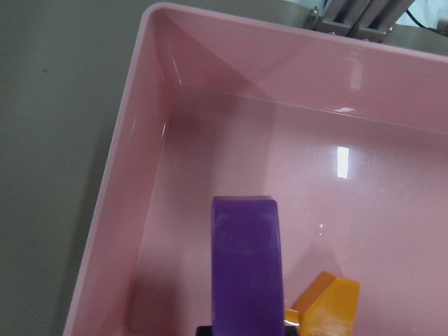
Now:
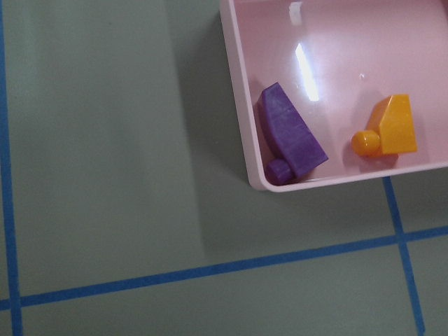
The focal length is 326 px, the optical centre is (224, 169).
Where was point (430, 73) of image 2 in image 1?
[415, 252]
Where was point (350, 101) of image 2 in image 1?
[291, 254]
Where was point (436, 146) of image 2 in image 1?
out of view
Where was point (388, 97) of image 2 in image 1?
[333, 278]
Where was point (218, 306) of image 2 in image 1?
out of view
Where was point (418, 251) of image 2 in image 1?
out of view
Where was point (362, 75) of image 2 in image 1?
[321, 226]
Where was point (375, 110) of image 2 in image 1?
[317, 281]
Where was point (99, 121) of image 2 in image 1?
out of view
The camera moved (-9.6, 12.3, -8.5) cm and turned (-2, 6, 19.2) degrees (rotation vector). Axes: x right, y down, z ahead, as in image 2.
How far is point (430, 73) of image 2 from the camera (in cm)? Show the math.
Match in image 1: (415, 252)
Lens distortion: small
With the camera's turn undone = (415, 252) rotated by (2, -6, -19.2) degrees = (385, 178)
Parallax in y = 178 - 73 = 105 px
Pixels from centre = 178 - 169 = 9 px
Depth = (focal length × move down - pixels from centre × move ahead) / parallax = (326 × 12.3 - 9 × (-8.5)) / 105 = (4009.8 - (-76.5)) / 105 = 4086.3 / 105 = 38.9 cm
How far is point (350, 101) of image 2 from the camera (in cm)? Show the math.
Match in image 1: (291, 254)
Lens distortion: small
With the camera's turn undone = (291, 254) rotated by (2, -6, -19.2) degrees = (278, 220)
Parallax in y = 220 - 101 = 119 px
Pixels from centre = 220 - 169 = 51 px
Depth = (focal length × move down - pixels from centre × move ahead) / parallax = (326 × 12.3 - 51 × (-8.5)) / 119 = (4009.8 - (-433.5)) / 119 = 4443.3 / 119 = 37.3 cm
